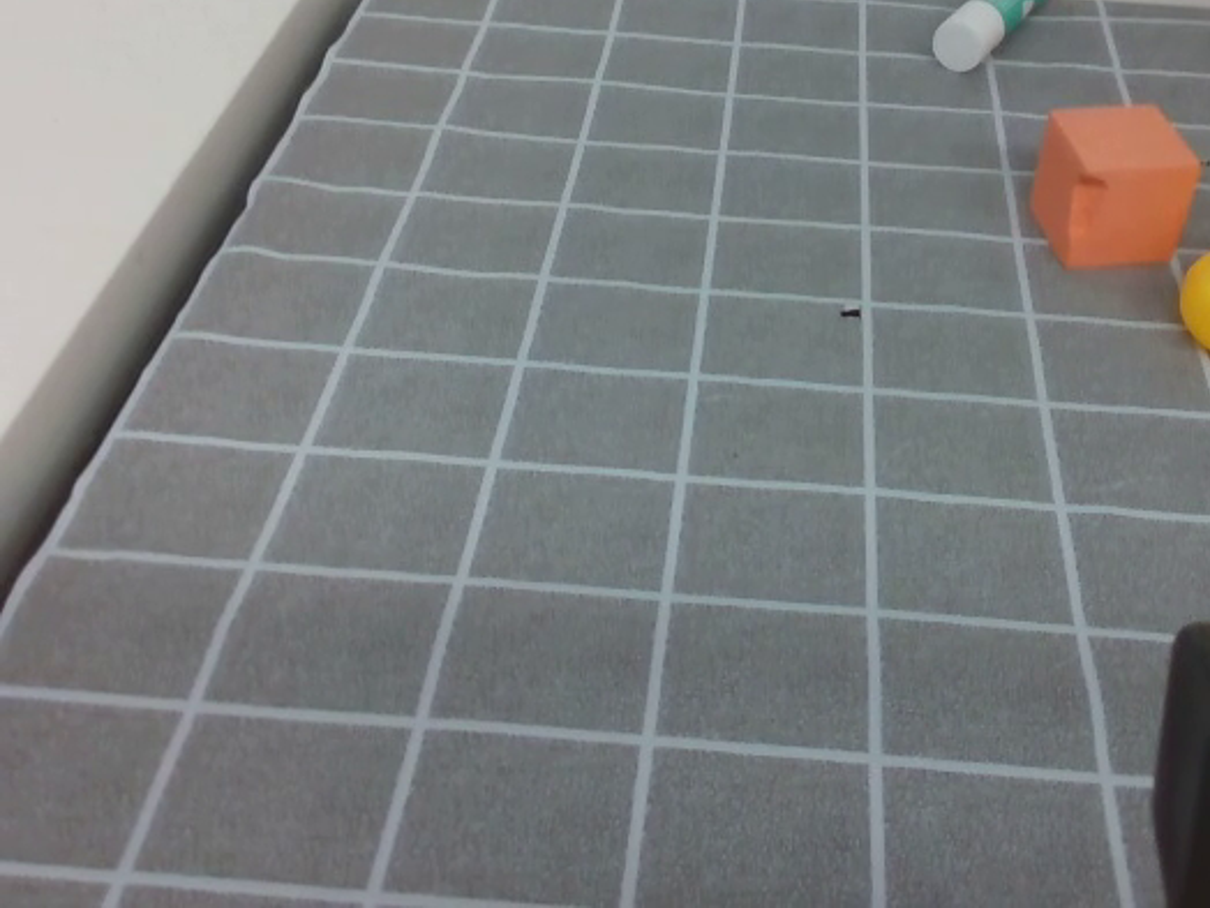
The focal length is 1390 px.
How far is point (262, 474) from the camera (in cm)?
36.4
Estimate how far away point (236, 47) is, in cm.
51.0
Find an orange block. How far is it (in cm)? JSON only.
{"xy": [1116, 169], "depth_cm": 42.1}
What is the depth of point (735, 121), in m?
0.508
